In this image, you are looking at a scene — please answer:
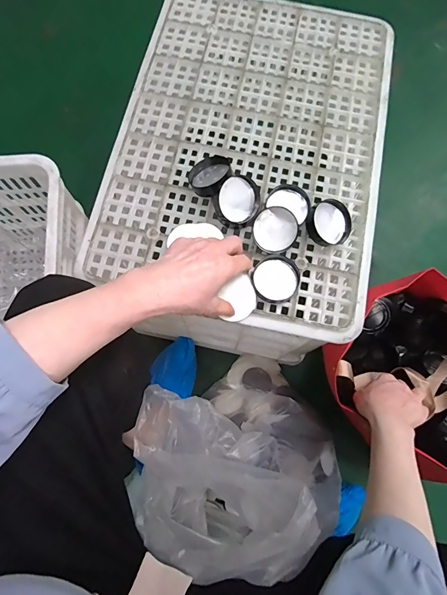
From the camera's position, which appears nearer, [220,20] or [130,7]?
[220,20]

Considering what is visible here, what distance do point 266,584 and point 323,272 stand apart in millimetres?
389

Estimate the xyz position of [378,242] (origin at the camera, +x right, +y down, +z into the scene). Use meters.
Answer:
(0.392, -0.139, 0.879)

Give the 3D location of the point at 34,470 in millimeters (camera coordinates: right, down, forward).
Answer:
(-211, 195, 389)

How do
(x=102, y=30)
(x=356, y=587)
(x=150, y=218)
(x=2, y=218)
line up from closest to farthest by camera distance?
(x=356, y=587) < (x=150, y=218) < (x=2, y=218) < (x=102, y=30)

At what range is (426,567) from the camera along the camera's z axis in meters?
0.320

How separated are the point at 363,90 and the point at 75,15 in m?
1.608

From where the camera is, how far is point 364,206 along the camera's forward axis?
1.702ft

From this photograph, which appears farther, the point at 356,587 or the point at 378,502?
the point at 378,502

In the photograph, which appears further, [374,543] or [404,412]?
[404,412]

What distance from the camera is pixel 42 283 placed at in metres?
0.417

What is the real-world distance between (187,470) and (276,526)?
0.646 ft

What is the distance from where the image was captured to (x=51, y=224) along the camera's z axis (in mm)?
541

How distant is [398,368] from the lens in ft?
1.958

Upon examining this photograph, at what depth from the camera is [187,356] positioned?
2.448 feet

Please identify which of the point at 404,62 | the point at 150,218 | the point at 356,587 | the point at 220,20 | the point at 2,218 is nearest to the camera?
the point at 356,587

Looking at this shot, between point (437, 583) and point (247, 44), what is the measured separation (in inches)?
29.83

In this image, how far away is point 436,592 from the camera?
30.5 centimetres

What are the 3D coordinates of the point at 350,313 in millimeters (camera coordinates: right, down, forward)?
(175, 23, 478)

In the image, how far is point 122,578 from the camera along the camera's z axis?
1.274ft

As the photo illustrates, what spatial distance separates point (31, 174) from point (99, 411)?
16.88 inches

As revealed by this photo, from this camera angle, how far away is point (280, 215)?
0.481 metres

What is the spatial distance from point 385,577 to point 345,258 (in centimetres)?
36.3
